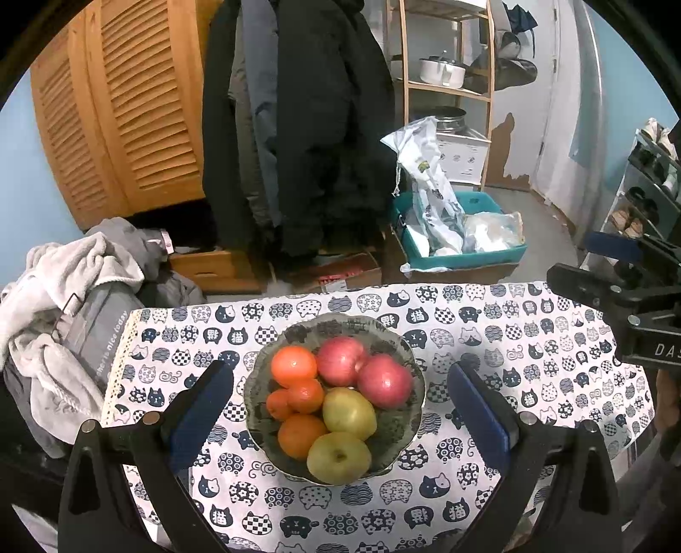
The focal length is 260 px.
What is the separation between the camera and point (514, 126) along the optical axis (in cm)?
118.5

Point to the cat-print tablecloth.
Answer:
[531, 340]

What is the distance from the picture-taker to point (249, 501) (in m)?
0.241

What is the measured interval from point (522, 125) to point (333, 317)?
1.830 meters

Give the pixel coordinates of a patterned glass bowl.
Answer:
[408, 353]

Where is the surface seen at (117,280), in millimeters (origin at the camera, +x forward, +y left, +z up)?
(398, 460, 13)

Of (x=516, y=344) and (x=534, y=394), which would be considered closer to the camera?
(x=534, y=394)

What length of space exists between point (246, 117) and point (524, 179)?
6.411ft

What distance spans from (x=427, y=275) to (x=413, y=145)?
0.301m

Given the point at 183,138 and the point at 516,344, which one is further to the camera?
the point at 183,138

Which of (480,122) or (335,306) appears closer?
(335,306)

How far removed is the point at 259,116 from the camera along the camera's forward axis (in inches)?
16.62

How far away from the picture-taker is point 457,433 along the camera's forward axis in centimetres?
28.2

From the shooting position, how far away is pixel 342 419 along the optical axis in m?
0.281

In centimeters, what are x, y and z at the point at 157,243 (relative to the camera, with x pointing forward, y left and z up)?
(69.1, 58.6, 14.0)

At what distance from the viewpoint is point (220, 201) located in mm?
563

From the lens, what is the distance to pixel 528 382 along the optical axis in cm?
33.5

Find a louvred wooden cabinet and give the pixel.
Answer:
(119, 111)

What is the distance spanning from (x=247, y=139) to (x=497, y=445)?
58.2 centimetres

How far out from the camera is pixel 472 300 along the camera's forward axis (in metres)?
0.433
